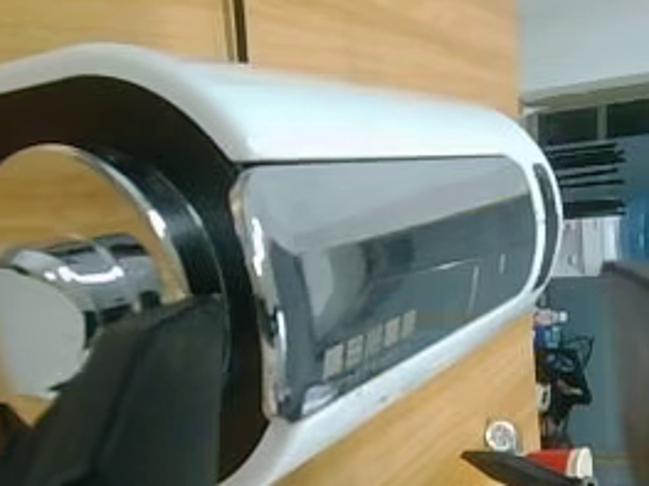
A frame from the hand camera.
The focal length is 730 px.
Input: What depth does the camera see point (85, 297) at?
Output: 135 mm
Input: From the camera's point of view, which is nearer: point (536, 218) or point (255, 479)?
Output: point (255, 479)
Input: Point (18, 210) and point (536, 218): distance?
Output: 174 mm
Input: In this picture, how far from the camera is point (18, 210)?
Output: 152 mm
